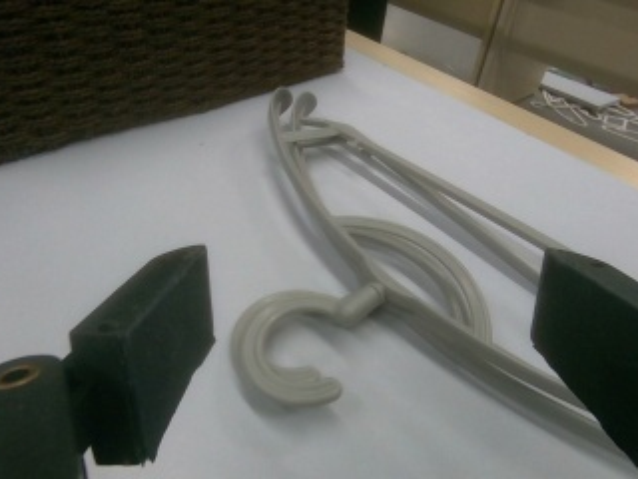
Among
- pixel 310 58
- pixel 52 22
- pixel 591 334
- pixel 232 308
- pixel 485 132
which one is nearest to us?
pixel 591 334

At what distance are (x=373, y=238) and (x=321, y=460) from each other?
139mm

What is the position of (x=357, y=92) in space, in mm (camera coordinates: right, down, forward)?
(42, -157, 463)

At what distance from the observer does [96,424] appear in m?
0.069

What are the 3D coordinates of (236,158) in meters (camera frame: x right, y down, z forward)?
(-0.067, -0.066, 0.358)

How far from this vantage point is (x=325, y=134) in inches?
14.10

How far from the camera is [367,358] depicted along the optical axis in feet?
0.743

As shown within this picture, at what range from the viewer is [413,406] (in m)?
0.208

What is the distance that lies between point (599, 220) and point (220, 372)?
29.5cm

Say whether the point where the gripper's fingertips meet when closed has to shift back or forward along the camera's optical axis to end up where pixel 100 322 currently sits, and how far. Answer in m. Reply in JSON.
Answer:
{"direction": "back", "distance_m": 0.043}

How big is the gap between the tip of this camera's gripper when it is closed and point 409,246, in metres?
0.170

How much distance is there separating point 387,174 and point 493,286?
130 millimetres

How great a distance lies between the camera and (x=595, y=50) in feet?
4.550

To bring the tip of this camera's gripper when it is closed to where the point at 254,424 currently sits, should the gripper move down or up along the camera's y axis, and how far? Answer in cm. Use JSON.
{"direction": "down", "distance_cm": 7.8}

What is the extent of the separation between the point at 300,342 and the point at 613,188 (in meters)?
0.303

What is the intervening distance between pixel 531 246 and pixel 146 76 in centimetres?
33.0

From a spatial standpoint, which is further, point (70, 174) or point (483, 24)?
point (483, 24)

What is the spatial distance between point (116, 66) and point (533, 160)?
36.0 cm

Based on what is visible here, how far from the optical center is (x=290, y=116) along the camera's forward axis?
411 millimetres

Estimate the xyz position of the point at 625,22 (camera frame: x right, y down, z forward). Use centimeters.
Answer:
(93.8, -66.3, 129.0)

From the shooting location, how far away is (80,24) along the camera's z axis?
12.41 inches

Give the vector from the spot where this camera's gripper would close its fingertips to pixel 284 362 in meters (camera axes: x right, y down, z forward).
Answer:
(-0.030, 0.056, 0.111)

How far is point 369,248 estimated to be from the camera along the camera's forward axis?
28.5cm

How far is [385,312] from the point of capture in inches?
9.71

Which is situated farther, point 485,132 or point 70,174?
point 485,132

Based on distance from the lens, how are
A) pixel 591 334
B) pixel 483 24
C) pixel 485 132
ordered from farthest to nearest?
pixel 483 24, pixel 485 132, pixel 591 334

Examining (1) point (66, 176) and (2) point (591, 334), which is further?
(1) point (66, 176)
